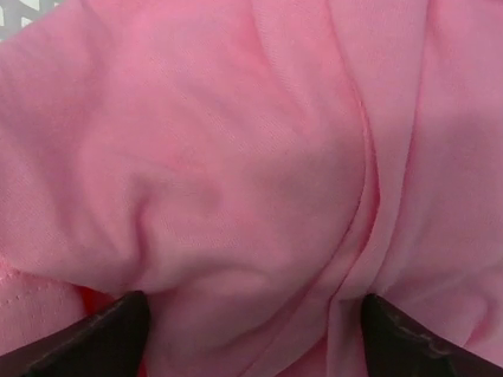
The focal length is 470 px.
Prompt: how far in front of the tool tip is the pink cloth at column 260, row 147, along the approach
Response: 13 millimeters.

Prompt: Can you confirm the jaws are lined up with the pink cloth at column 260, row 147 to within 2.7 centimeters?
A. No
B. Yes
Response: A.

